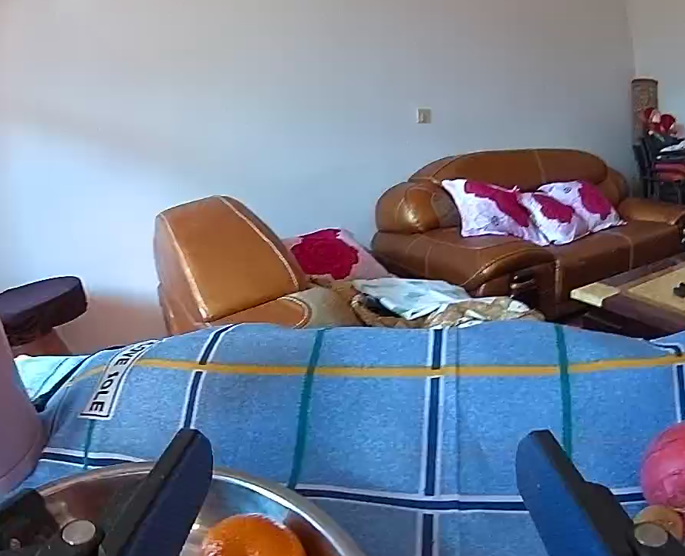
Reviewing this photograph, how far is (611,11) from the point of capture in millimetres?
3331

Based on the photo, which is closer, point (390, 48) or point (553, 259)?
point (553, 259)

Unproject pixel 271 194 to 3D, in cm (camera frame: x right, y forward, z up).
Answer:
(-37.4, 244.6, 43.8)

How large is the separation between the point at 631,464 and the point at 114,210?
7.691 feet

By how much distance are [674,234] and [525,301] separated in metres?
1.542

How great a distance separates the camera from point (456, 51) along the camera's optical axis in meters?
2.760

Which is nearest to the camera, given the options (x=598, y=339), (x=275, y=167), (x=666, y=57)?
(x=598, y=339)

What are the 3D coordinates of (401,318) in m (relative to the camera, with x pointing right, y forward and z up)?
(0.159, 1.270, -0.108)

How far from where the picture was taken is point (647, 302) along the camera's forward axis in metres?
1.253

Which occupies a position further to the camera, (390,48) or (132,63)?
(390,48)

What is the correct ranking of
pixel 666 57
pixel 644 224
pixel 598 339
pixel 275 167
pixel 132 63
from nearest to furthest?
pixel 598 339
pixel 132 63
pixel 275 167
pixel 644 224
pixel 666 57

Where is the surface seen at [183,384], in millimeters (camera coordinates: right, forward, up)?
(-108, 304, -71)

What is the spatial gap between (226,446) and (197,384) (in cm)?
4.9

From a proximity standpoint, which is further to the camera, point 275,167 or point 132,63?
point 275,167

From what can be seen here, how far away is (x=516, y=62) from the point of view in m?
2.965

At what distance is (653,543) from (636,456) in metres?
0.197

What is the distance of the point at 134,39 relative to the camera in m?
1.987

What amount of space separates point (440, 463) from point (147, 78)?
92.86 inches

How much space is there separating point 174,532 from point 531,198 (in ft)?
8.603

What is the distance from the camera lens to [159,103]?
211.5 cm

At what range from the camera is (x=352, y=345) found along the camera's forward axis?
0.998ft

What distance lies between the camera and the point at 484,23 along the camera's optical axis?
9.208ft

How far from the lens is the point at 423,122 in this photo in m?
2.744
